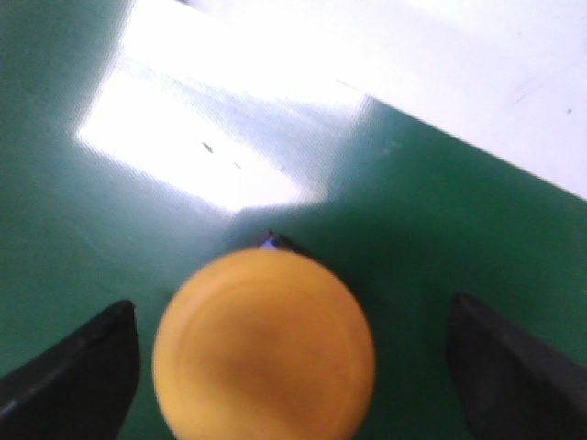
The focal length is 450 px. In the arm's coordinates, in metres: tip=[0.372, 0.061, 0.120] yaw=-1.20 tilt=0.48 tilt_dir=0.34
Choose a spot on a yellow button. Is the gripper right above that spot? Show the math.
Yellow button: at (263, 345)
Going straight down, the gripper lands at: (302, 333)
Offset right in the image ≈ -0.008 m
Offset up in the image ≈ 0.001 m
Image right, in the arm's axes = (cos(yaw), sin(yaw)) = (cos(-1.20), sin(-1.20)) = (0.362, -0.932)
Image up, in the arm's axes = (-sin(yaw), cos(yaw)) = (0.932, 0.362)
Move = offset right × image right + offset up × image up = -0.008 × (0.362, -0.932) + 0.001 × (0.932, 0.362) = (-0.002, 0.008) m
Target = tip + move = (0.372, 0.061) + (-0.002, 0.008) = (0.370, 0.069) m
Distance to move = √((-0.002)² + 0.008²) = 0.008 m
Lined up (within 0.02 m)? 0.008 < 0.02, so yes
